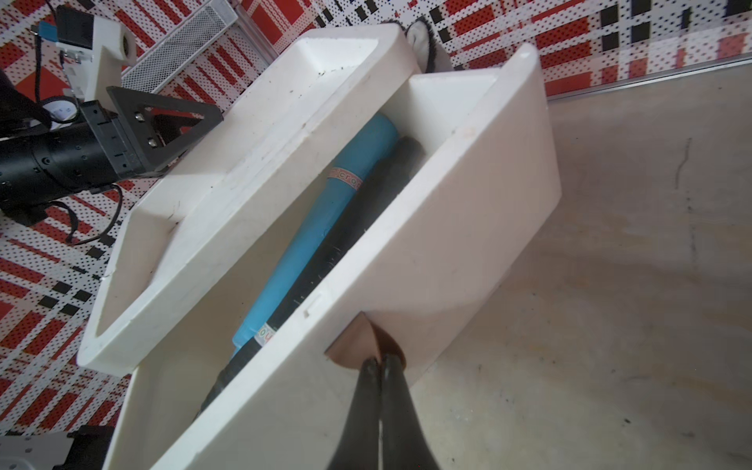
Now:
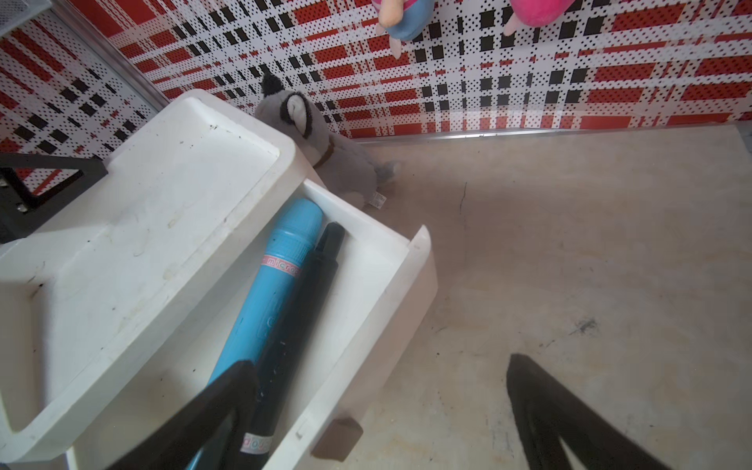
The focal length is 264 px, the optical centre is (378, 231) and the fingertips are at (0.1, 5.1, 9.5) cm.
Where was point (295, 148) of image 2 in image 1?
[397, 33]
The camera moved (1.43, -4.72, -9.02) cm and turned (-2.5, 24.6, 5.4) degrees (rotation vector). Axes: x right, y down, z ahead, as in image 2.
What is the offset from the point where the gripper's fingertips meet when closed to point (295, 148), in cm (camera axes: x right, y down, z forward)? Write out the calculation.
Same point in image 1: (397, 33)
Lens distortion: small
With the camera's turn undone = (397, 33) rotated by (2.5, -24.6, -5.4) degrees = (255, 1)
Parallax in y = 1 − 148 = -147 px
Pixels from centre = 1 − 231 = -230 px
Depth = (focal length × move down − pixels from centre × move ahead) / parallax = (264 × (-4.72) − (-230) × (-9.02)) / (-147) = (-1246.08 − 2074.6) / (-147) = -3320.68 / (-147) = 22.6 cm
Right of the camera ≈ -7.1 cm
Down from the camera ≈ -6.6 cm
Offset = (right, down, depth) − fingertips = (-7.1, -6.6, 22.6) − (0.1, 5.1, 9.5) = (-7.2, -11.7, 13.1) cm
If I closed now, would that point be between the fingertips? no
